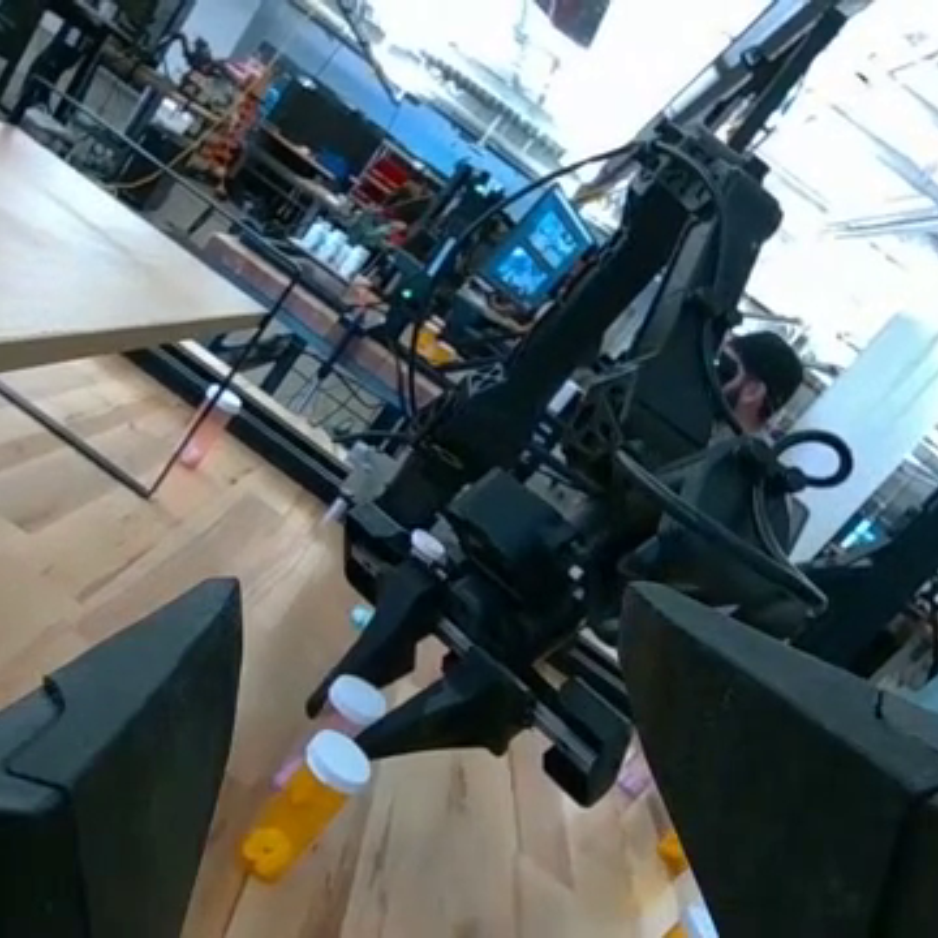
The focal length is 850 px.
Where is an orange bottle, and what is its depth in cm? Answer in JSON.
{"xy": [332, 777], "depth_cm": 31.8}
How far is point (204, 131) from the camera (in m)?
4.419
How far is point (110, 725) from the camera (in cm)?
6.6
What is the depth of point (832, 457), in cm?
52.5
